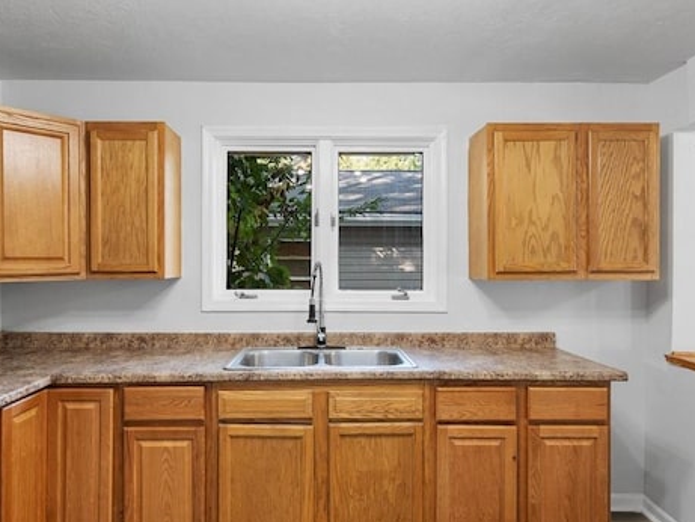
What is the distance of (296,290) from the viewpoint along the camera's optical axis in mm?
2904

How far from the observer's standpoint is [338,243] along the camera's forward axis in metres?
2.95

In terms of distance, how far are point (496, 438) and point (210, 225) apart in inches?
69.2

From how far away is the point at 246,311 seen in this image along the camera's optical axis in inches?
112

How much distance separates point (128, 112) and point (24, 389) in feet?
5.13

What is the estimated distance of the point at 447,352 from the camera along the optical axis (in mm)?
2681

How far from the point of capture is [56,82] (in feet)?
9.17

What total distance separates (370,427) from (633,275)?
1456 mm

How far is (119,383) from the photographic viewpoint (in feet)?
7.04

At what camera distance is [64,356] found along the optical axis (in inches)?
99.6

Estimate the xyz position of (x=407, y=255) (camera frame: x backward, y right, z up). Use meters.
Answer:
(-2.99, 0.33, 0.03)

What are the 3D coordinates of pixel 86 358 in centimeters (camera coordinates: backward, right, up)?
(-249, -125, -46)

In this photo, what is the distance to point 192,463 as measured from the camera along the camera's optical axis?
2154mm

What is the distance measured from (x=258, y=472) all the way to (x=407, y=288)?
4.24ft

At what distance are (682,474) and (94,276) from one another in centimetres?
299

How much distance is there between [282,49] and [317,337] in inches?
55.2

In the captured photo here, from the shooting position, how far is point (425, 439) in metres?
2.22

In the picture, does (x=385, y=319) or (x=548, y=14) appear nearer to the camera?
(x=548, y=14)

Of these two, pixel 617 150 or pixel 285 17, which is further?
pixel 617 150

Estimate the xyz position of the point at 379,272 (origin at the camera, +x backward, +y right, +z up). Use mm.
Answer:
(-2973, 173, -65)

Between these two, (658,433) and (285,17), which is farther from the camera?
(658,433)
